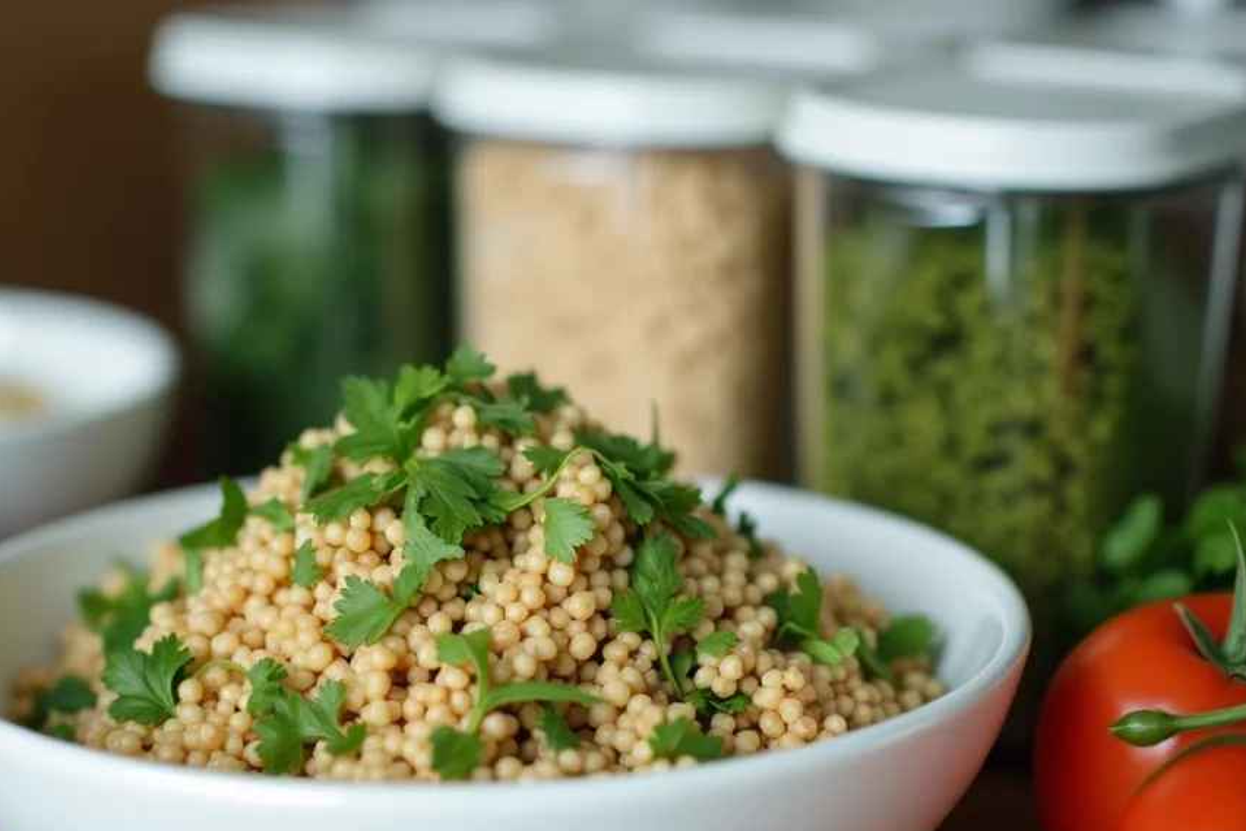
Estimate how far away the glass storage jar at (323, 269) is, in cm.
96.7
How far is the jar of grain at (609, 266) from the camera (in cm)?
88.4
